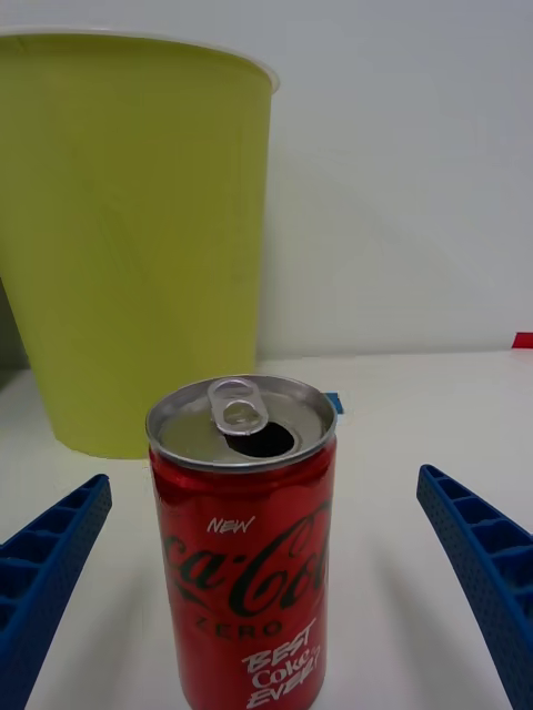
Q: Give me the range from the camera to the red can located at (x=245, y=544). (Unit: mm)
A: 104 mm
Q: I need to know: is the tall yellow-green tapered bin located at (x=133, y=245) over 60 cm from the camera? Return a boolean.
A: false
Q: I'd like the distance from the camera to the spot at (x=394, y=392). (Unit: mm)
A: 370 mm
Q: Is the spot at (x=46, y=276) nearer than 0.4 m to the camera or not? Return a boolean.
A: true
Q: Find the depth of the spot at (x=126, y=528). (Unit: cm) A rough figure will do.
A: 22 cm
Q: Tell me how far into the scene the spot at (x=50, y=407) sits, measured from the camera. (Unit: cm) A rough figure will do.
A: 29 cm
